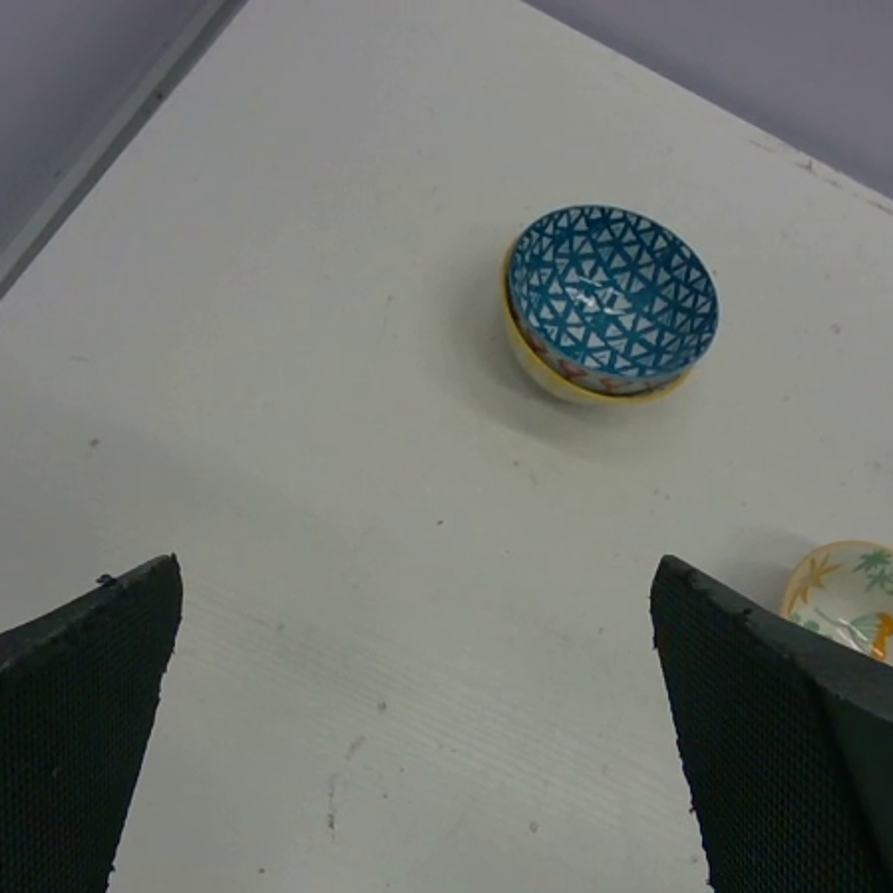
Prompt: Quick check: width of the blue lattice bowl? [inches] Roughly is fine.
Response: 5 in.

